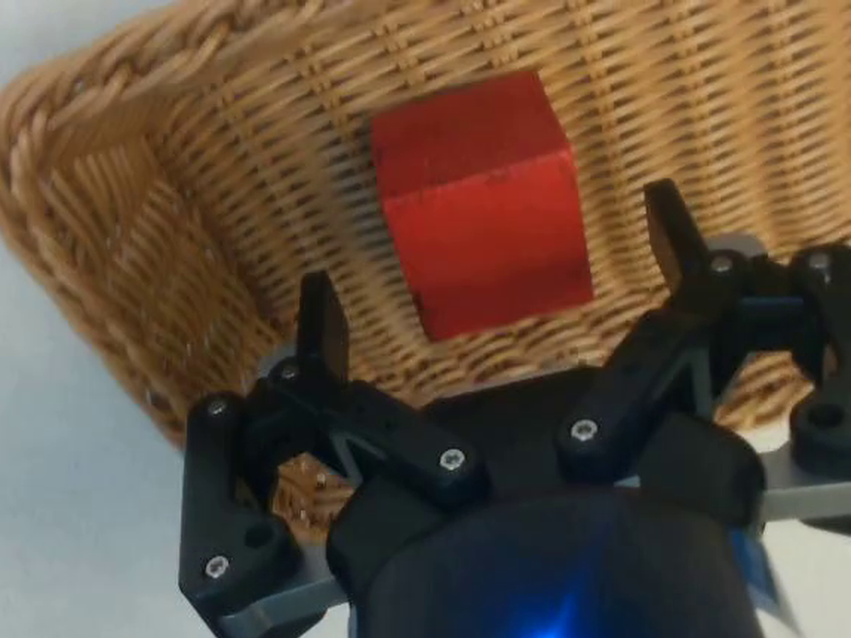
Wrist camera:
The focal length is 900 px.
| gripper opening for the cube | 4.8 centimeters. |
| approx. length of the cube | 7.0 centimeters. |
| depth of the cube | 22.5 centimeters. |
